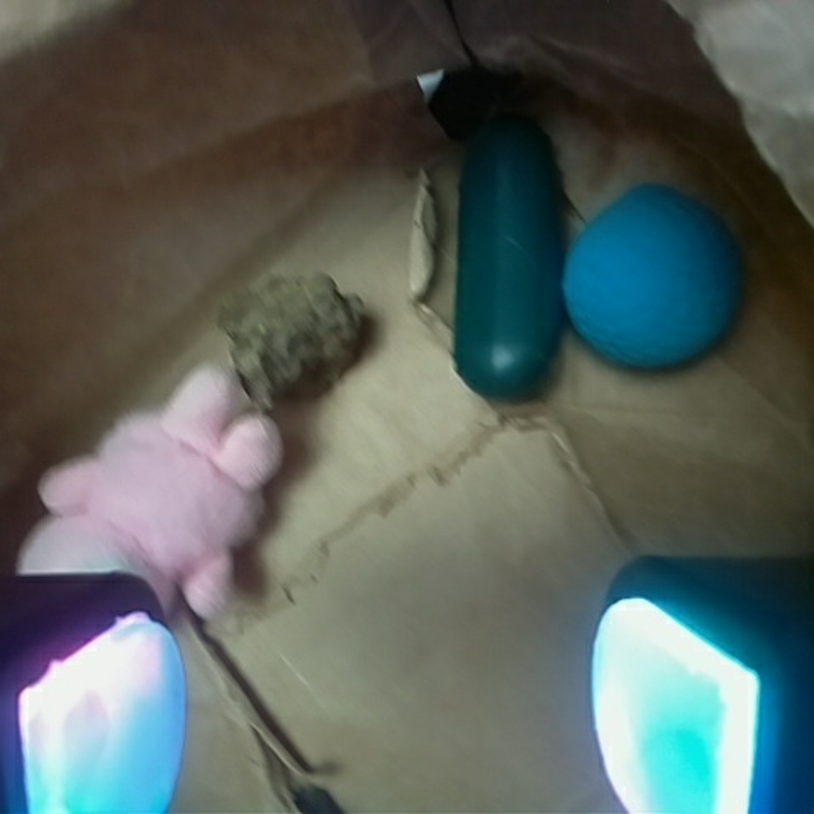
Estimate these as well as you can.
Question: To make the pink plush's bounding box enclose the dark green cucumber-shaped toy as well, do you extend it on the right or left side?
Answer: right

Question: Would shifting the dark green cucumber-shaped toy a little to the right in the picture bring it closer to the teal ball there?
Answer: yes

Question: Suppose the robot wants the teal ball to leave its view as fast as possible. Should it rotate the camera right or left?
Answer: left

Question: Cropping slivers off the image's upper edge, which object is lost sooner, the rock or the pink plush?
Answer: the rock

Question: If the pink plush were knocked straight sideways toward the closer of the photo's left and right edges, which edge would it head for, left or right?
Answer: left

